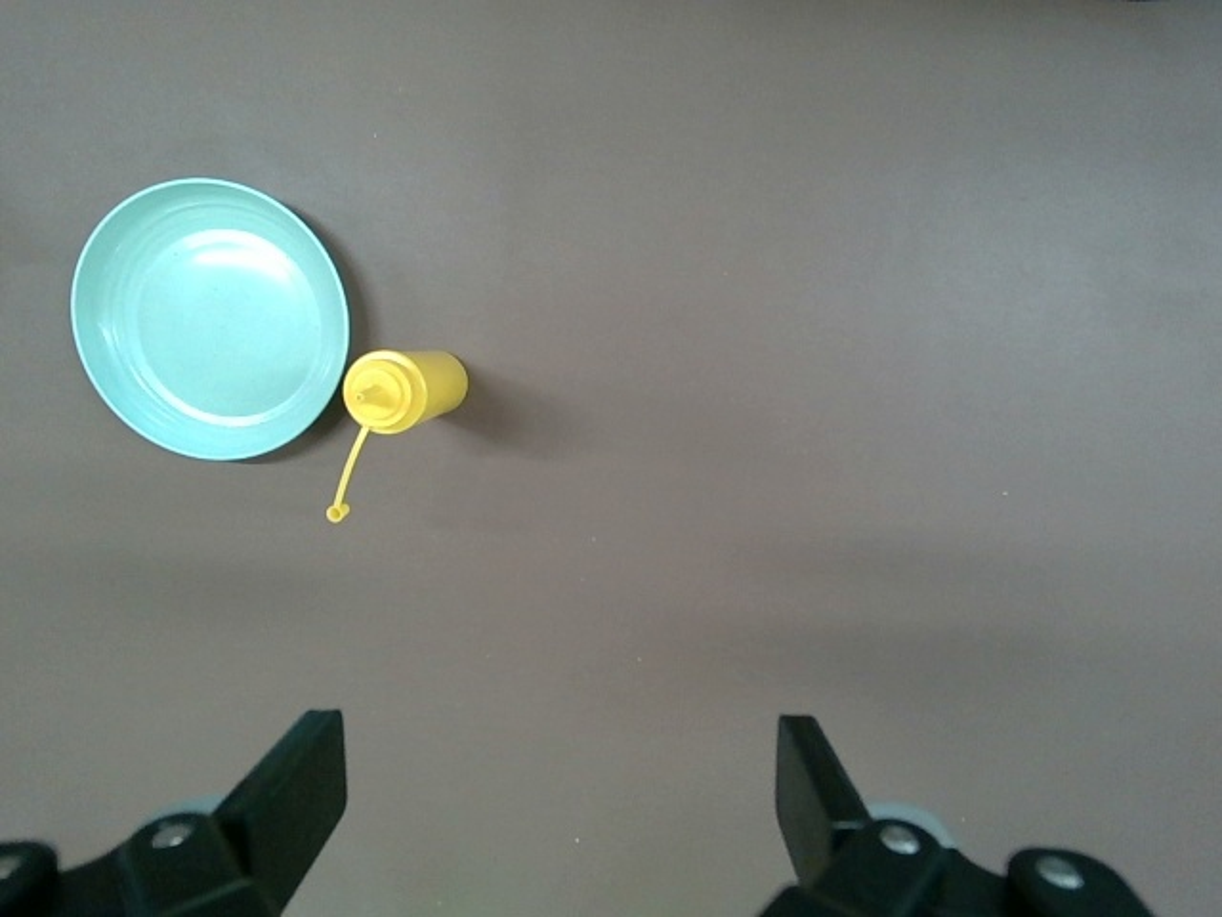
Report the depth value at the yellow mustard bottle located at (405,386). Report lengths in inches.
The z-distance from the camera to the yellow mustard bottle located at (405,386) is 16.4 inches.
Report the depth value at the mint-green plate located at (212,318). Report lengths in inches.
The z-distance from the camera to the mint-green plate located at (212,318) is 21.4 inches.
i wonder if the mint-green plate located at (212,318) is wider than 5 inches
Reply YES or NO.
YES
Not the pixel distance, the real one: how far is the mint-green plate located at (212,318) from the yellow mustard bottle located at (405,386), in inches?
The real-world distance between the mint-green plate located at (212,318) and the yellow mustard bottle located at (405,386) is approximately 9.1 inches.
